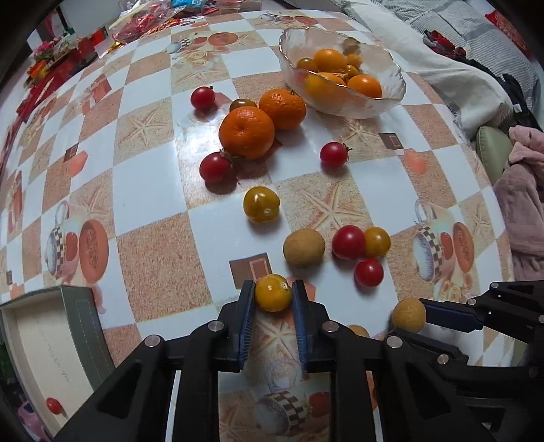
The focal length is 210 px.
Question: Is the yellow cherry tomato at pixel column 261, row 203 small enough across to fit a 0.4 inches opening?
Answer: No.

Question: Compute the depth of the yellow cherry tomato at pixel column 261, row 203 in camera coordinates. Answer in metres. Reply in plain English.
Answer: The yellow cherry tomato at pixel column 261, row 203 lies at roughly 0.124 metres from the camera.

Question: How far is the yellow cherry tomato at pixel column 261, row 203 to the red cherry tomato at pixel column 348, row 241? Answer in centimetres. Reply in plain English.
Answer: distance from the yellow cherry tomato at pixel column 261, row 203 to the red cherry tomato at pixel column 348, row 241 is roughly 5.8 centimetres

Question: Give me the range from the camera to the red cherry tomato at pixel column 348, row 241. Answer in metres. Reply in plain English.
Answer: The distance from the camera to the red cherry tomato at pixel column 348, row 241 is 0.124 metres.

